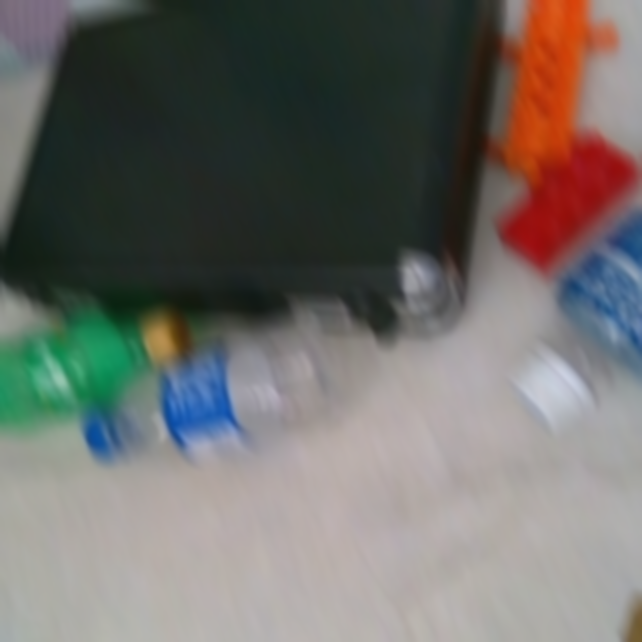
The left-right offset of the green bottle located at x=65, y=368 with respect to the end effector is 13cm to the left.
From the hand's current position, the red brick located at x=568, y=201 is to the right.
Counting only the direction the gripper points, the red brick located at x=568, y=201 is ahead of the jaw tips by 26cm.
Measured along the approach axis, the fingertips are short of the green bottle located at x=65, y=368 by 28cm.
